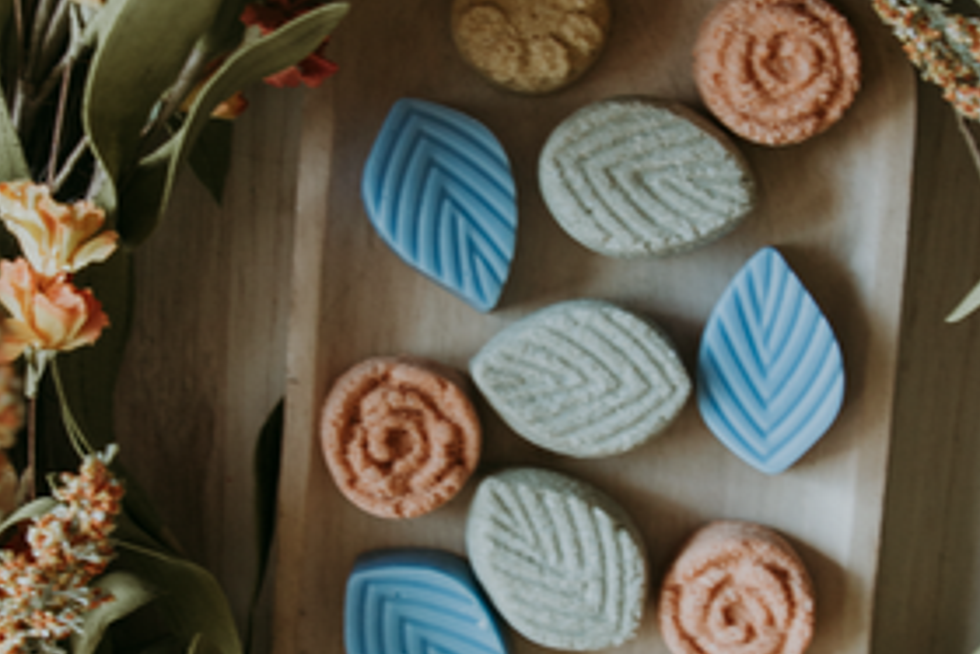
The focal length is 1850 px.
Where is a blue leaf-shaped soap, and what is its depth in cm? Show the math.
Position in the image: (768, 368)
Edge pixels: (768, 250), (771, 473)
Apparent size = sqrt((771 - 768)^2 + (473 - 250)^2) = 223 px
True size: about 5.8 cm
Distance = focal length * true size / apparent size = 1850 * 5.8 / 223 = 48.1 cm
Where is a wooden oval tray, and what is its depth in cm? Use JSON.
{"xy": [656, 487], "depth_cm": 49.3}
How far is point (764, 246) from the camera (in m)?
0.487
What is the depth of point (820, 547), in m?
0.491
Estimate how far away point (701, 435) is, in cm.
49.2
